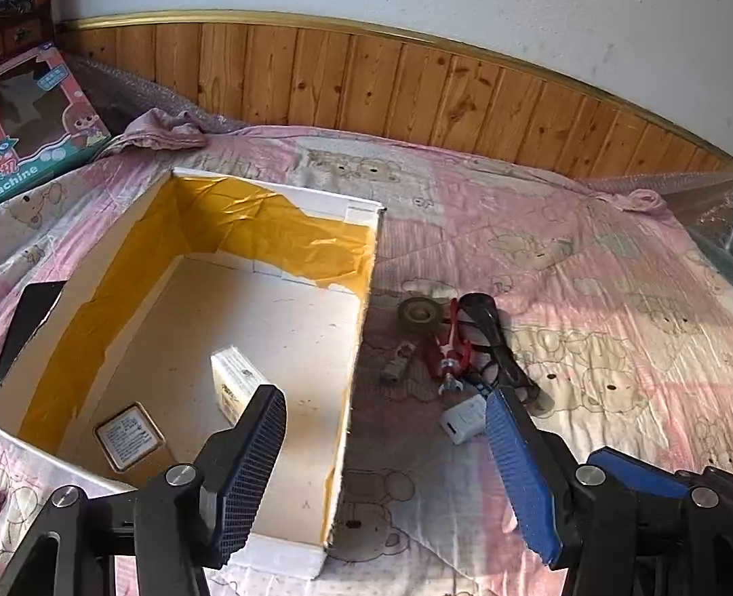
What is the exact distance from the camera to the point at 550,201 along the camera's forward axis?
736 millimetres

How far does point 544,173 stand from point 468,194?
0.768 feet

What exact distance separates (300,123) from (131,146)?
1.039ft

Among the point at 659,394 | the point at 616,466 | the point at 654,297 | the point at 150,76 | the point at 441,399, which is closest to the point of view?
the point at 616,466

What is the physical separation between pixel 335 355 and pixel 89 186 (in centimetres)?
46.2

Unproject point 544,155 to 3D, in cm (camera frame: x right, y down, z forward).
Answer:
(36.7, -29.4, 77.0)

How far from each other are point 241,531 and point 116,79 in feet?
2.761

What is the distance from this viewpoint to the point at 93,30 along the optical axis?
553 millimetres

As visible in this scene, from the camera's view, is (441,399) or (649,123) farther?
(649,123)

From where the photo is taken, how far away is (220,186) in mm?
387

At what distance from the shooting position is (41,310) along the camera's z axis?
0.359m

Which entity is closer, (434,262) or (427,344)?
(427,344)

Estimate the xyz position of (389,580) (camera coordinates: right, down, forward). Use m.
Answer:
(0.014, 0.207, 0.255)

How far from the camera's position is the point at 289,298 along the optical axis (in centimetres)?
44.6

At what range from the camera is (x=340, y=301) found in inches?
17.88

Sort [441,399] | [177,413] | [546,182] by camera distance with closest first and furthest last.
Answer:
[177,413]
[441,399]
[546,182]

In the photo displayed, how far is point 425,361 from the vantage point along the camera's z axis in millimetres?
415

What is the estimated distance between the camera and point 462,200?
667 mm

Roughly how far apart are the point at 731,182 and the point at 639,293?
1.941 feet

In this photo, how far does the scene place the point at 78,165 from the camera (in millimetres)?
504

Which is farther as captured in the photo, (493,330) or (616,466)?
(493,330)

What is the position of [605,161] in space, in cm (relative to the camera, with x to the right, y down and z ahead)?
(52.1, -29.7, 76.6)

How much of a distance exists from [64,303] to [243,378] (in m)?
0.151
